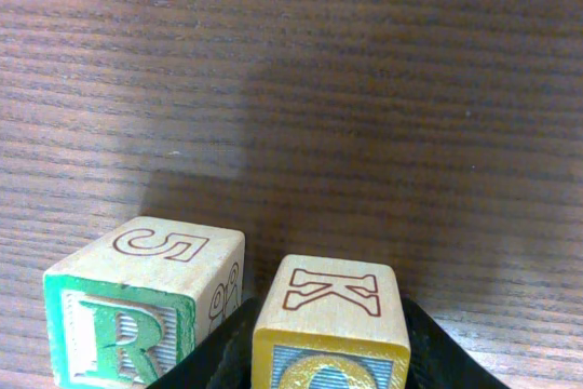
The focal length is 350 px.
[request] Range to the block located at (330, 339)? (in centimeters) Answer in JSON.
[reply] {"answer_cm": 6.5}
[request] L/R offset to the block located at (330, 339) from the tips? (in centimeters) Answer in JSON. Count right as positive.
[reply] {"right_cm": 0.2}
